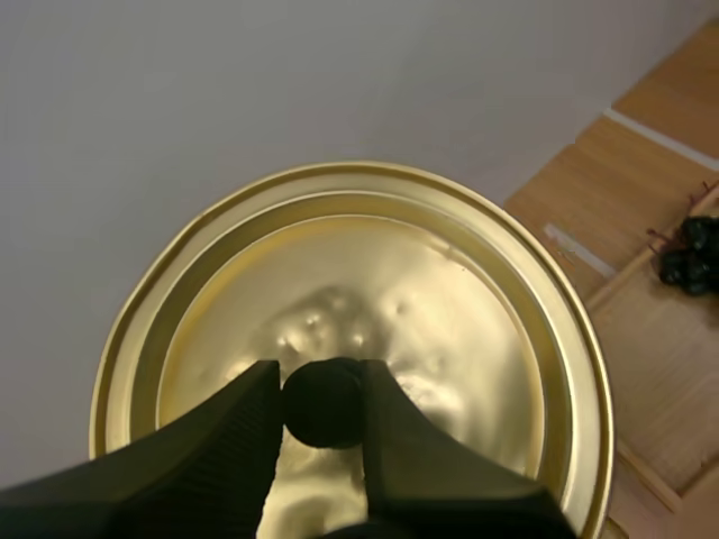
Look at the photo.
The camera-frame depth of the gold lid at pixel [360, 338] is 5.9 in.
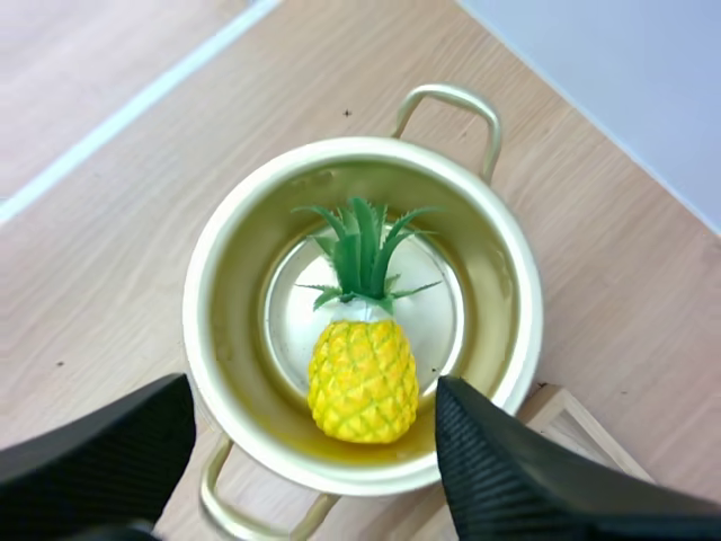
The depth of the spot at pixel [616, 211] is 11.0 in.
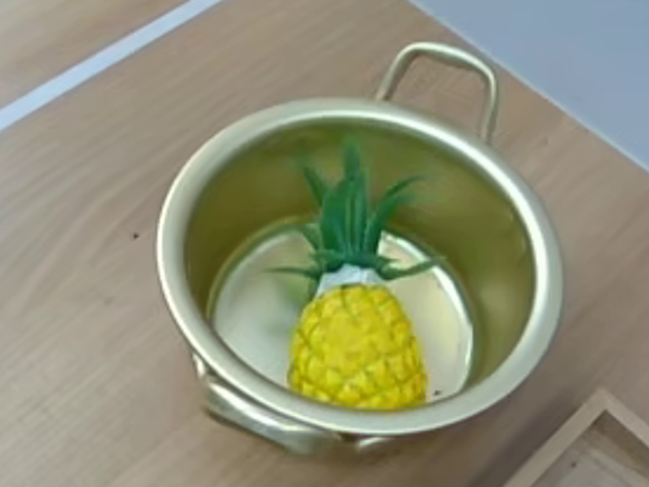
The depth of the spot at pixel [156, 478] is 15.0 in.
